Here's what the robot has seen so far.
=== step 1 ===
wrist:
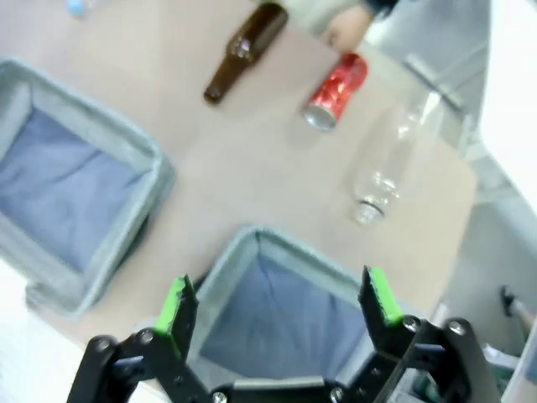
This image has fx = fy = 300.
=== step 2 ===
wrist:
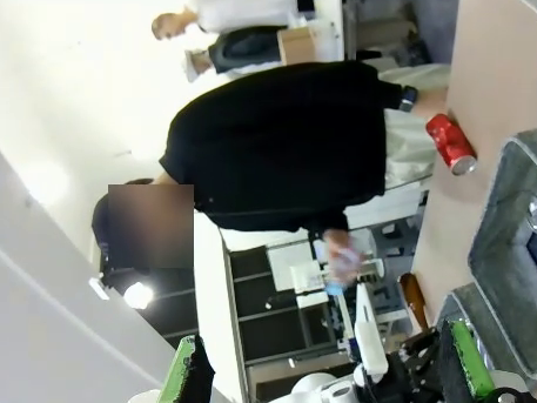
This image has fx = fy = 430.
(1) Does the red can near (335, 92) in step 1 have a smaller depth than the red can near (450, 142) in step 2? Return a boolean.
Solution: true
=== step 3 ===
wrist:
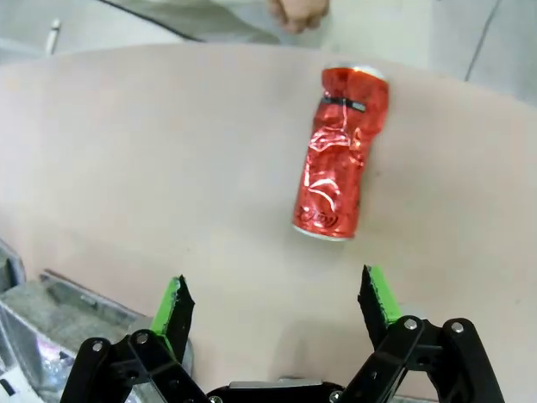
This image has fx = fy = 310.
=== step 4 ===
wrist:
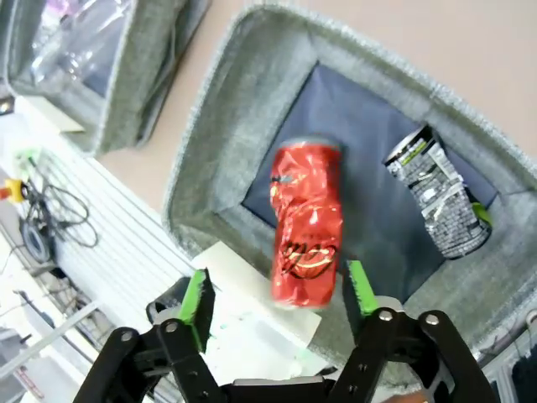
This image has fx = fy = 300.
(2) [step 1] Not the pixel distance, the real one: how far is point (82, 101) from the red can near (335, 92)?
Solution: 320mm
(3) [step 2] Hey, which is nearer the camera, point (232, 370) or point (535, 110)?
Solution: point (535, 110)
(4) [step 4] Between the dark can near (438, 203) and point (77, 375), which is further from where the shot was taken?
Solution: point (77, 375)
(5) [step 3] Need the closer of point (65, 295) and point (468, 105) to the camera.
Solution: point (468, 105)
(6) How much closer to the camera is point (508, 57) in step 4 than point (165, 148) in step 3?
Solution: 112mm
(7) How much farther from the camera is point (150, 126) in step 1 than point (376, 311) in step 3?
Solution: 270mm
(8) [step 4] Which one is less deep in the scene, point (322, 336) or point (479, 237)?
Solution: point (479, 237)
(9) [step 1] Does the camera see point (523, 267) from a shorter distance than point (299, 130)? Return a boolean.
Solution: false
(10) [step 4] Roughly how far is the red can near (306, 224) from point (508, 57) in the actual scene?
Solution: 240mm
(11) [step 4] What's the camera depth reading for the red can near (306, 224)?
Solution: 217mm
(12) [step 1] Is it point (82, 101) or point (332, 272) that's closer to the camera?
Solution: point (82, 101)
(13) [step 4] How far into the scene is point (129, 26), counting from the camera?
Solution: 204mm
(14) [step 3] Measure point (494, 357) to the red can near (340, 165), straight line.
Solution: 264mm
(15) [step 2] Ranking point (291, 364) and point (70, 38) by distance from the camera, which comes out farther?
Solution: point (291, 364)
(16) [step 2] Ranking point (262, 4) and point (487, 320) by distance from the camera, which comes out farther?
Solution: point (262, 4)
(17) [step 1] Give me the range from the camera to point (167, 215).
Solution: 380mm
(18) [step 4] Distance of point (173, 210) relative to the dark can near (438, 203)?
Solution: 226mm
